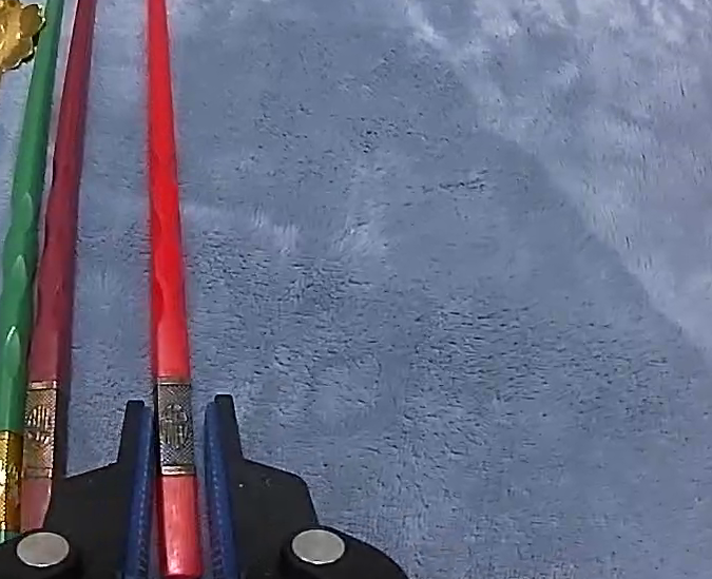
Can you tell how far the grey-blue cloth located at <546, 186> is from the camera? 0.16 m
Any green chopstick in view? Yep
Depth-wise, the spot at <436, 254> or the spot at <205, 64>: which comes first? The spot at <436, 254>
Depth reading at the spot at <38, 20>? 0.17 m
By how much does the camera's distance to the dark red chopstick located at <71, 142> exceed its distance to the spot at <249, 519>? 0.06 m
